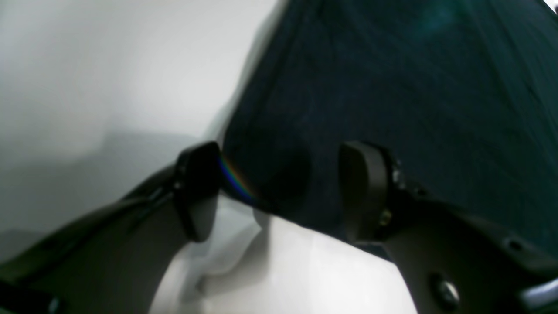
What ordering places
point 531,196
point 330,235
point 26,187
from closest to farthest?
point 26,187, point 330,235, point 531,196

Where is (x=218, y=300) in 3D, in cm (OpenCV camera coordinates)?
(-3.0, 6.5, 10.9)

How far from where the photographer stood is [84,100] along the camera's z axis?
0.330 ft

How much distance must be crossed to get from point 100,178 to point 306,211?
0.097 meters

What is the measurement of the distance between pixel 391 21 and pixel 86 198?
0.212 metres

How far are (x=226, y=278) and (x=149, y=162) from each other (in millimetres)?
64

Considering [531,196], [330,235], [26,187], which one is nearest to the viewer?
[26,187]

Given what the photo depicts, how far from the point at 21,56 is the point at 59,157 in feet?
0.151

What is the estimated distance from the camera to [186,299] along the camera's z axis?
10.5cm

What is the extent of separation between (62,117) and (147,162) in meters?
0.037

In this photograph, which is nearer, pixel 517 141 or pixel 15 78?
pixel 15 78

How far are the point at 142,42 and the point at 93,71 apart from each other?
2.5 cm

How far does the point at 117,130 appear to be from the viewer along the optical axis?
0.102m

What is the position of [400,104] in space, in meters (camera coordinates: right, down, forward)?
(0.083, -0.039, 0.167)

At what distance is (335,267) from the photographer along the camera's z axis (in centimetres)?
12.9

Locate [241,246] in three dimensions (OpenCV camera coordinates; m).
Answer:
(-0.021, 0.042, 0.116)

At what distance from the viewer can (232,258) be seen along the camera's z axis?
0.114m

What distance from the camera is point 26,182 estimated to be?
0.091 meters

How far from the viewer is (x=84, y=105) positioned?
100 mm

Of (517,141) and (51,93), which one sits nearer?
(51,93)

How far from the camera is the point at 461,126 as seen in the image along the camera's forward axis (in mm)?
178

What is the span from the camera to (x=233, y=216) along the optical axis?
0.118 metres

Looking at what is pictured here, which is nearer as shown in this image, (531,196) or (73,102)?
(73,102)
